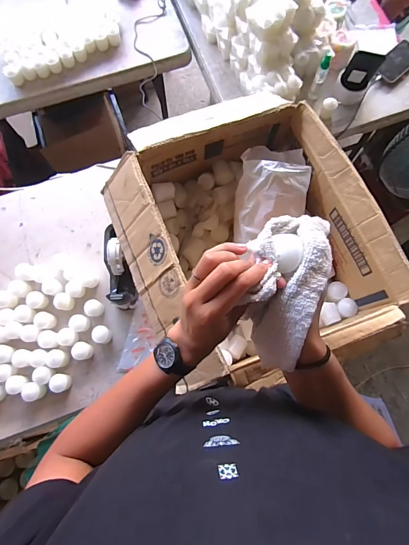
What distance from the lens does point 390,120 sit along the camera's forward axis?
952mm

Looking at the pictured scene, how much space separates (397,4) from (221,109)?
1.174 meters

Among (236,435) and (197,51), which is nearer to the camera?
(236,435)

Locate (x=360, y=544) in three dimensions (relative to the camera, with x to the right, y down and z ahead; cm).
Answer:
(9.3, 16.1, 19.2)

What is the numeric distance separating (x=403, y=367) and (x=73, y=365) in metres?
1.437

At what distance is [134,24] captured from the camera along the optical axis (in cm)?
102.6

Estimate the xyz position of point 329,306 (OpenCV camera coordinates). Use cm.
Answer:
(25.6, 6.9, 66.5)

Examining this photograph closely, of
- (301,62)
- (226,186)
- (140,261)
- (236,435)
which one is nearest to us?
(236,435)

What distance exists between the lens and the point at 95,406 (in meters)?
0.380

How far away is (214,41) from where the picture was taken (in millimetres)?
992

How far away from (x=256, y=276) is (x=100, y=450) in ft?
0.866

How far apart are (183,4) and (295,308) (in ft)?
3.863

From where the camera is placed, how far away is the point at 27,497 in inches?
11.50

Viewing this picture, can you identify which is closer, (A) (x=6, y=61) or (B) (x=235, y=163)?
(B) (x=235, y=163)

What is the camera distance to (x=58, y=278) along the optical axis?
798 millimetres

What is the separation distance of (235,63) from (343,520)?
1.064 metres

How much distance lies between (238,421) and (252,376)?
19.4cm

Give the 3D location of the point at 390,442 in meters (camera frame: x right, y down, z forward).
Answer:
(0.219, 0.201, 0.383)

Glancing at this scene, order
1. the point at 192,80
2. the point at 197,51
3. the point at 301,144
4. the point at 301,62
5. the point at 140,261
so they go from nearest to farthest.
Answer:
1. the point at 140,261
2. the point at 301,144
3. the point at 301,62
4. the point at 197,51
5. the point at 192,80

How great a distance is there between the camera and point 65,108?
1249 millimetres

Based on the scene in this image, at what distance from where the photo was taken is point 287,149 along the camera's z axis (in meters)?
0.659

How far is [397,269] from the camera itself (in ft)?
1.765

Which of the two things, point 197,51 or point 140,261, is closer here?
point 140,261
